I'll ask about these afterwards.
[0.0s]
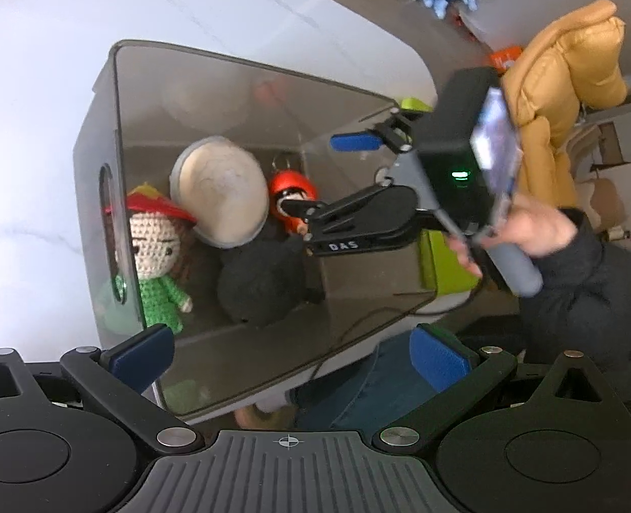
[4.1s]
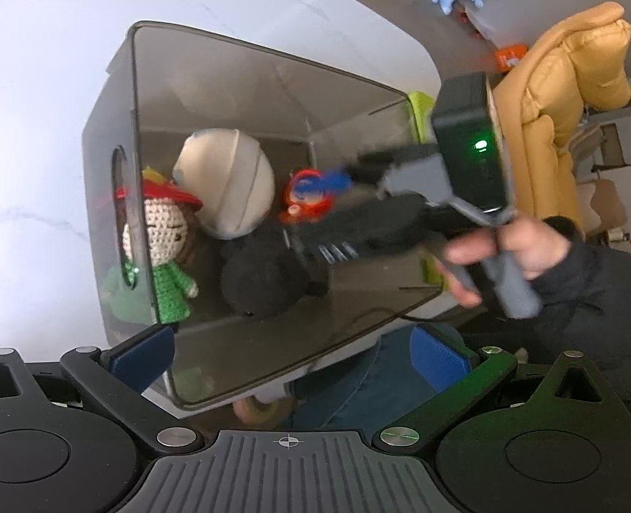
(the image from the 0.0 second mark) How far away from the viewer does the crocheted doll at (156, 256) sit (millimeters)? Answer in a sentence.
The depth is 245 millimetres.

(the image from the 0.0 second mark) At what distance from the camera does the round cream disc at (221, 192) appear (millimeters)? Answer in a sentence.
It's about 281 millimetres away.

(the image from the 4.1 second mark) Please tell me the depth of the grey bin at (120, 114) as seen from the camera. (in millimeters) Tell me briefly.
159 millimetres.

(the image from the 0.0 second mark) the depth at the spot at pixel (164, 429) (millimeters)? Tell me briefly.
Maybe 62 millimetres.

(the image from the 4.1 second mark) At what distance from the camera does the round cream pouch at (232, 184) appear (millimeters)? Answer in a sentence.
It's about 261 millimetres away.

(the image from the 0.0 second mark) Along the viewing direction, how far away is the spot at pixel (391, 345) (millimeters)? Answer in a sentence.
Its depth is about 490 millimetres.

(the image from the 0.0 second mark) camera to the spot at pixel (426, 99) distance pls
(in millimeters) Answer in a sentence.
Its depth is about 726 millimetres.

